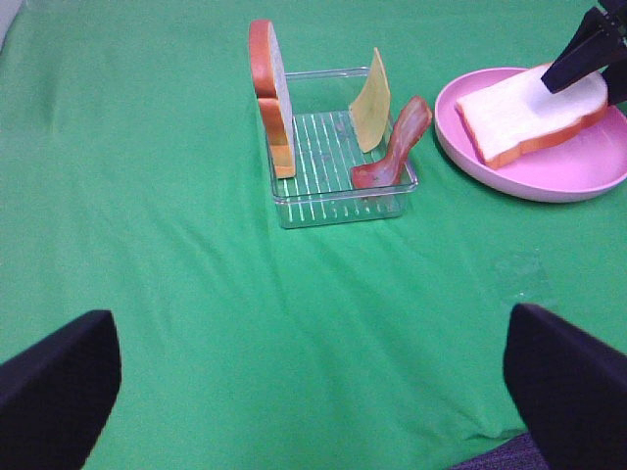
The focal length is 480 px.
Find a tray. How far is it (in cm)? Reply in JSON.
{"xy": [314, 198], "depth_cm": 44.0}
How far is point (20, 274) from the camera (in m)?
0.43
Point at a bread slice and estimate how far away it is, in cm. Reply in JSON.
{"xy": [512, 117], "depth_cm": 52.7}
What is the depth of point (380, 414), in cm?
35.4
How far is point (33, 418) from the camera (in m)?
0.09
